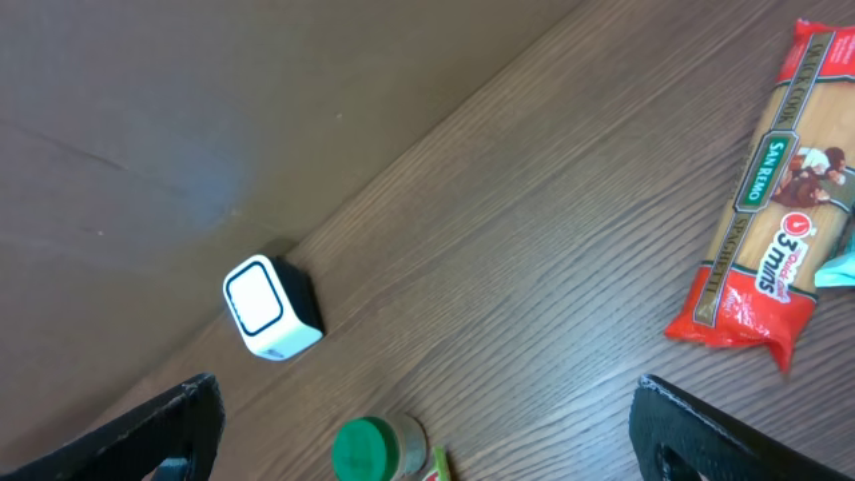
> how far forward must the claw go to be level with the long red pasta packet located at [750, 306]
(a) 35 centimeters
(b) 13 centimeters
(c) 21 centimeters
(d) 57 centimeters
(c)
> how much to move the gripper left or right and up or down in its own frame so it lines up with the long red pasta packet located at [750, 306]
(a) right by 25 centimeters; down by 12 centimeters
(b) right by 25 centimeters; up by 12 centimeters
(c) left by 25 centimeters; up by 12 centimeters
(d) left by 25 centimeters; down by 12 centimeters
(a)
